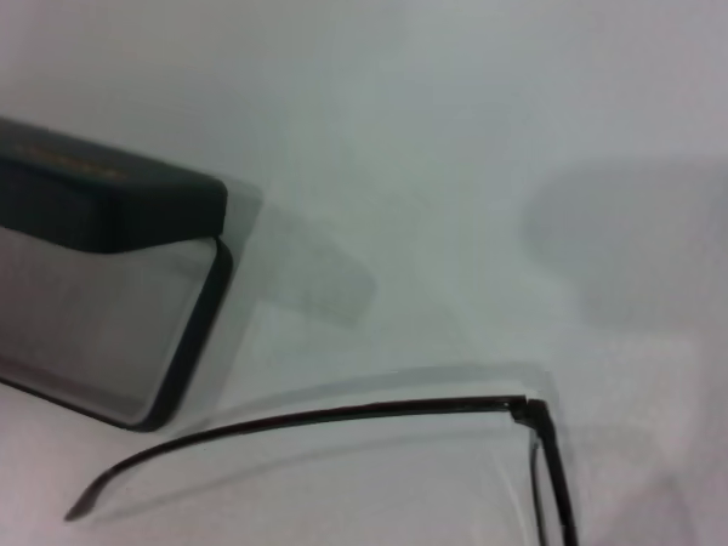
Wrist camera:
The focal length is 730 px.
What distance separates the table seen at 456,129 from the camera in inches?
10 inches
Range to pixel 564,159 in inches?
10 inches
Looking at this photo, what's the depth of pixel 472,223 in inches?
10 inches
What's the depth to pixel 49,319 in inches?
10 inches
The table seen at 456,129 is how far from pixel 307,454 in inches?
5 inches
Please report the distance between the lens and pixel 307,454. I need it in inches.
9 inches
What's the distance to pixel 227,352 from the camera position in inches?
10 inches
